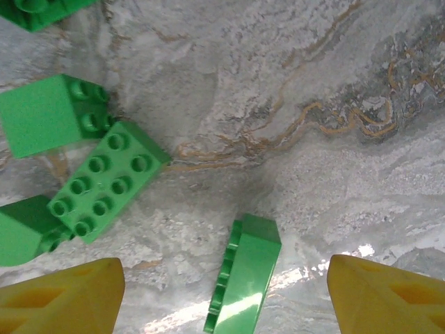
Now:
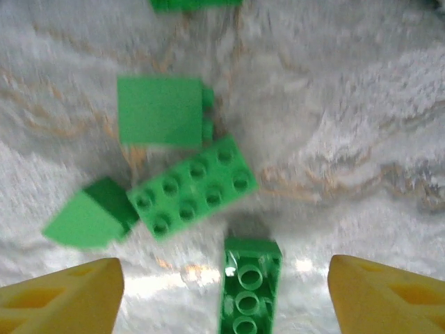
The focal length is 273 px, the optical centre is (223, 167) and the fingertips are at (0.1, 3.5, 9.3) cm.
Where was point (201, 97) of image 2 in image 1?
[67, 91]
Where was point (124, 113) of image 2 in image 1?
[9, 126]
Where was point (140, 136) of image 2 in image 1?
[30, 145]
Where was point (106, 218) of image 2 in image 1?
[27, 231]
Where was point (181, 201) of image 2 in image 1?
[94, 200]
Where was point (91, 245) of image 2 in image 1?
[22, 261]
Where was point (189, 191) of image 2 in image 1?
[98, 187]
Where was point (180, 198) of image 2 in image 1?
[93, 197]
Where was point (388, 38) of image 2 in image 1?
out of view
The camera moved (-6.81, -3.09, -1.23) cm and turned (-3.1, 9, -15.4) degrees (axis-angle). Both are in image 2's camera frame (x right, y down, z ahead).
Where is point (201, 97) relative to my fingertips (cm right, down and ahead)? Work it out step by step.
In image 1: (67, 91)
Lens distortion: small
Without the rotation = (67, 91) rotated by (3.1, -9, 15.4) degrees = (33, 16)
Shift in x = 33 - 201 = -168 px
Pixels from centre = 33 - 223 = -190 px
Depth = (focal length * move right - pixels from centre * move ahead) / shift = (273 * (-6.81) - (-190) * (-1.23)) / (-168) = (-1859.13 - 233.7) / (-168) = -2092.83 / (-168) = 12.5 cm
Right of the camera = (x - centre x) * depth / focal length = (201 - 223) * 12.5 / 273 = -1.0 cm
Down from the camera = (y - centre y) * depth / focal length = (97 - 167) * 12.5 / 273 = -3.2 cm
From the fingertips = (right, down, depth) - fingertips = (-1.0, -3.2, 12.5) - (0.1, 3.5, 9.3) = (-1.1, -6.7, 3.2) cm
Would the fingertips close on that exact spot? no
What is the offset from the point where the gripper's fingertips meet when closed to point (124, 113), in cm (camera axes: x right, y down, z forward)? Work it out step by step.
In image 1: (9, 126)
Lens distortion: small
Without the rotation = (9, 126) rotated by (3.1, -9, 15.4) degrees = (-49, 32)
Shift in x = -49 - 124 = -173 px
Pixels from centre = -49 - 223 = -272 px
Depth = (focal length * move right - pixels from centre * move ahead) / shift = (273 * (-6.81) - (-272) * (-1.23)) / (-173) = (-1859.13 - 334.56) / (-173) = -2193.69 / (-173) = 12.7 cm
Right of the camera = (x - centre x) * depth / focal length = (124 - 223) * 12.7 / 273 = -4.6 cm
Down from the camera = (y - centre y) * depth / focal length = (113 - 167) * 12.7 / 273 = -2.5 cm
From the fingertips = (right, down, depth) - fingertips = (-4.6, -2.5, 12.7) - (0.1, 3.5, 9.3) = (-4.7, -6.0, 3.4) cm
Would the fingertips close on that exact spot? no
